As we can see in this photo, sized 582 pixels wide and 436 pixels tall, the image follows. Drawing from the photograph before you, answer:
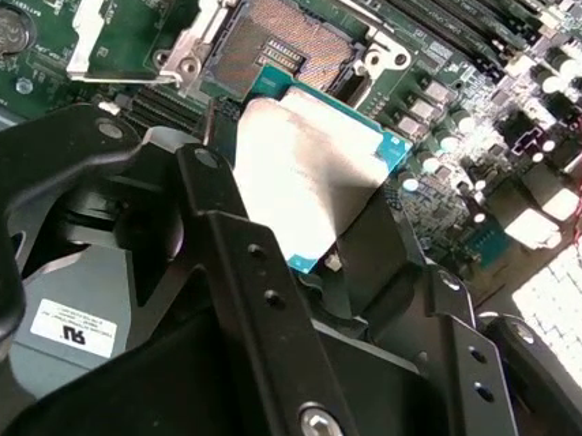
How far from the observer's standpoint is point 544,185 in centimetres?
27.6

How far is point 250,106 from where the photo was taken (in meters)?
0.14

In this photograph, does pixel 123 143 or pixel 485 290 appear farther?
pixel 485 290

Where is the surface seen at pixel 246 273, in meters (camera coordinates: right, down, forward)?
(-0.007, 0.008, 0.082)

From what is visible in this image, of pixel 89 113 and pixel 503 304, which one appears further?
pixel 503 304

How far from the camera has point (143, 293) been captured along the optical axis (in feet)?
0.37

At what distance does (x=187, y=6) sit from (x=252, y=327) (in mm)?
196

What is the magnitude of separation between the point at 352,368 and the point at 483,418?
2.0cm

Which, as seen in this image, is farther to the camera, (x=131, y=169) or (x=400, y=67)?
(x=400, y=67)

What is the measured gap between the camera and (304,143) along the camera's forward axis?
0.15 m

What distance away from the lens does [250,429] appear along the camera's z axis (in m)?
0.07

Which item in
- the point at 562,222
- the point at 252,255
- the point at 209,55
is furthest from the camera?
the point at 562,222

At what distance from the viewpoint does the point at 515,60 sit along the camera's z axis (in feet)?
0.78

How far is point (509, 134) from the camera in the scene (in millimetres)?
274

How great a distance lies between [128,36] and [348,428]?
21.8 cm

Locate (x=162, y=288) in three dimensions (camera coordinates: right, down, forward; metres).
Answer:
(-0.024, 0.013, 0.100)

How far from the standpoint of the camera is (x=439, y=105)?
0.867ft

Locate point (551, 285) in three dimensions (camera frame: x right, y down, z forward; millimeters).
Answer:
(128, 33, 275)

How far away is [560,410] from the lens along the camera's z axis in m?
0.10

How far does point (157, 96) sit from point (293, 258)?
12.9 cm

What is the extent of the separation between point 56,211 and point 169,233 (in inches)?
0.88

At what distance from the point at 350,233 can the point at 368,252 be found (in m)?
0.01

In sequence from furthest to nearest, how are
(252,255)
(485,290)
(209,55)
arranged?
1. (485,290)
2. (209,55)
3. (252,255)
